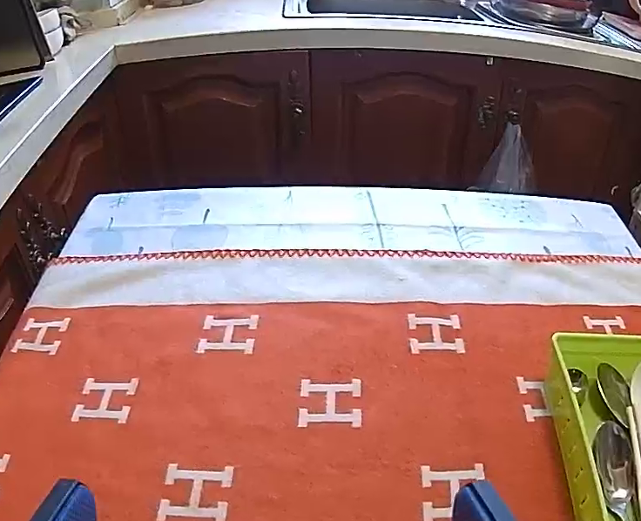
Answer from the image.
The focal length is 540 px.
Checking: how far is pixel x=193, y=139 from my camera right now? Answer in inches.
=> 39.0 inches
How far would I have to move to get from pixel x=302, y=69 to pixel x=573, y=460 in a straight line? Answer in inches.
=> 31.2 inches
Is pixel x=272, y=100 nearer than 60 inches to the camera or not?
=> yep
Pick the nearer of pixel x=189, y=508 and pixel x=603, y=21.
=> pixel x=189, y=508
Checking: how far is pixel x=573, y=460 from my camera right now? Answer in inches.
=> 12.7 inches
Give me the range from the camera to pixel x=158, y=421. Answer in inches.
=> 14.6 inches
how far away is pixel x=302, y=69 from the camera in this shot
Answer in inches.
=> 36.3 inches
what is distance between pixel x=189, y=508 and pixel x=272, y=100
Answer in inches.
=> 30.9 inches
